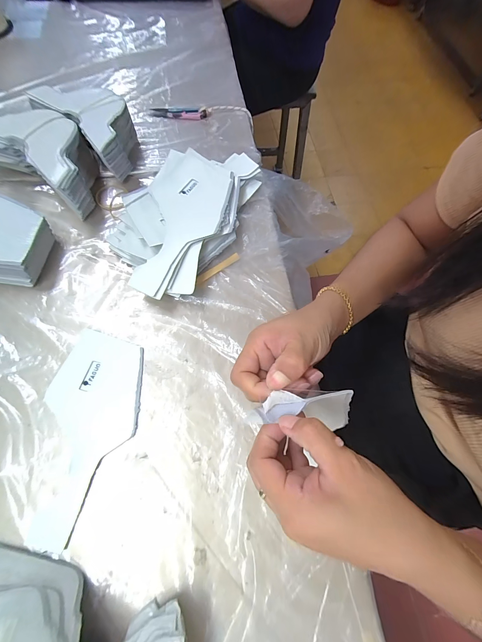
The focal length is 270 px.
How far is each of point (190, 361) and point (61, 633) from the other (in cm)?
24.1

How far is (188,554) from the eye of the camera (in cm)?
25.7

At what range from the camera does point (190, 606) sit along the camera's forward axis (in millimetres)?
243

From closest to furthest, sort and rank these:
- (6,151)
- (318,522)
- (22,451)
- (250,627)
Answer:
(318,522), (250,627), (22,451), (6,151)

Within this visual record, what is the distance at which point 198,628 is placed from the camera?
237mm

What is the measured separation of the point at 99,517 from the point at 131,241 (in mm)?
312

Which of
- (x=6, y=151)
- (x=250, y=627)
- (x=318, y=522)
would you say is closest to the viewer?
(x=318, y=522)

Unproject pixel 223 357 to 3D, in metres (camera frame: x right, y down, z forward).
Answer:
(-0.022, 0.046, 0.330)

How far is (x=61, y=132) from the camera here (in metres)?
0.362

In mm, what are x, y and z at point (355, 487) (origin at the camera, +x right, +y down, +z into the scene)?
(67, 98, 156)

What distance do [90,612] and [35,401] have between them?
0.670 ft

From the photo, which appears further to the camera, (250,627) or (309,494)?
(250,627)

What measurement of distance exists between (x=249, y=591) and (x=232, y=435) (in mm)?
135

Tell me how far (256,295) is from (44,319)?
26.9cm

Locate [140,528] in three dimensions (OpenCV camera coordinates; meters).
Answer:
(-0.100, 0.207, 0.265)

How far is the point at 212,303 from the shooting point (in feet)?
1.154

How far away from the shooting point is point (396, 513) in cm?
14.8

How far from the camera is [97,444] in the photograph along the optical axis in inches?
11.28

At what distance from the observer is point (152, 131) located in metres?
0.456

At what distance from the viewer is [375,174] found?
1.553 m

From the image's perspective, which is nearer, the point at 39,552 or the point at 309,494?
the point at 309,494

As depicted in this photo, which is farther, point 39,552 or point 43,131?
point 43,131

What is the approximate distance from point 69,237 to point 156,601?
43.1 cm
